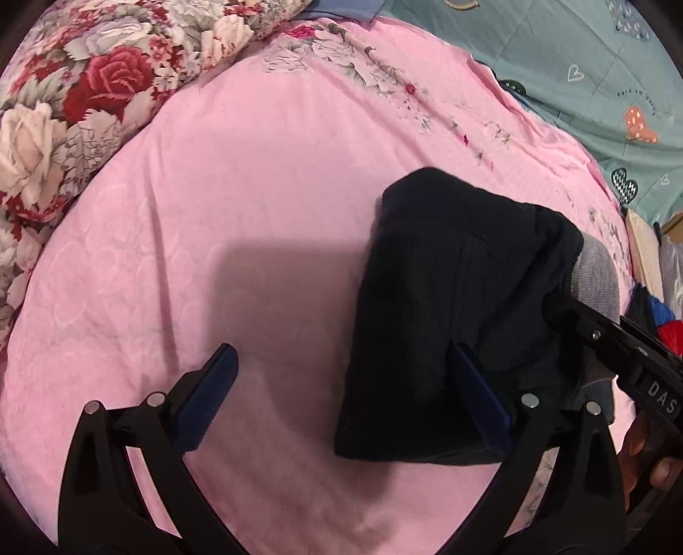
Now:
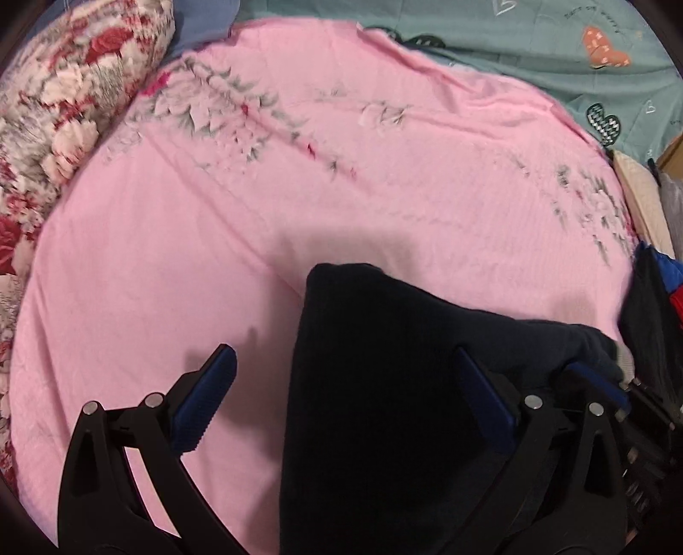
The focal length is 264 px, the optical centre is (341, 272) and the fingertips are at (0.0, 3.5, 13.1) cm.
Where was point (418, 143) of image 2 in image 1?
[518, 161]
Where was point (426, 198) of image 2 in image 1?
[527, 198]
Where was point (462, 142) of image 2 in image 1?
[540, 171]
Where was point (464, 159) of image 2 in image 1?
[541, 182]
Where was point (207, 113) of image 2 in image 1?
[371, 76]
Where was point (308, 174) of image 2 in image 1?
[465, 155]
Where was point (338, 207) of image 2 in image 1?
[488, 183]
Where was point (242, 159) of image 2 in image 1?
[418, 124]
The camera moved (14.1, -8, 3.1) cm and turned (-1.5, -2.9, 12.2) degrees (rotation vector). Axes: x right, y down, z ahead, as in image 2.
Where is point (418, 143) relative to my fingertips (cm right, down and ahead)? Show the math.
Same point in image 1: (518, 161)
Lens distortion: too large to triangulate
Depth: about 22.8 cm
Right of the camera: about 7.6 cm
Down from the camera: about -12.6 cm
Offset = (right, down, depth) - fingertips = (7.6, -12.6, 22.8) - (0.0, 3.5, 13.1) = (7.6, -16.1, 9.7) cm
Between the fingers? no
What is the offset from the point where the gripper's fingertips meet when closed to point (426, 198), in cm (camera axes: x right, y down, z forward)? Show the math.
Same point in image 1: (527, 198)
Lens distortion: too large to triangulate
Depth: about 20.4 cm
Right of the camera: about 7.0 cm
Down from the camera: about -6.1 cm
Offset = (right, down, depth) - fingertips = (7.0, -6.1, 20.4) - (0.0, 3.5, 13.1) = (7.0, -9.6, 7.3) cm
Between the fingers? no
